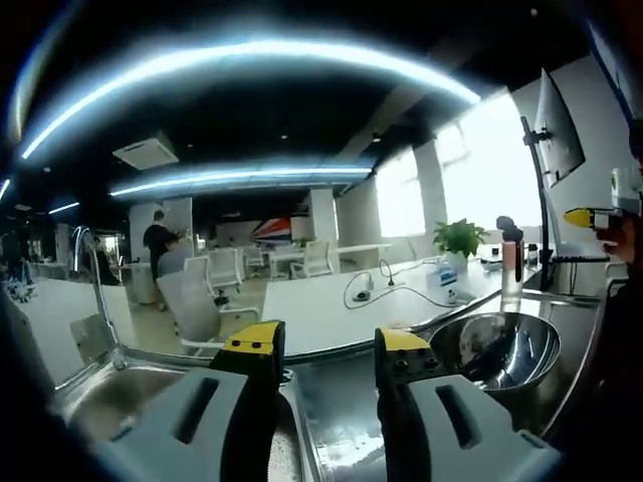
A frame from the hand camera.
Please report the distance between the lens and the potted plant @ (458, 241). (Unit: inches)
That's 43.7 inches.
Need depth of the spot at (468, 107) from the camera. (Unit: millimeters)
About 2404 millimeters.
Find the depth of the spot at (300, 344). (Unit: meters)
The spot at (300, 344) sits about 0.520 meters away.
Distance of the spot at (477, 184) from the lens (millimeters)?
I'd say 2595 millimeters.
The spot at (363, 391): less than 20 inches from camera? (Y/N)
Y
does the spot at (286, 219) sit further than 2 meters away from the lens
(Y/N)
Y
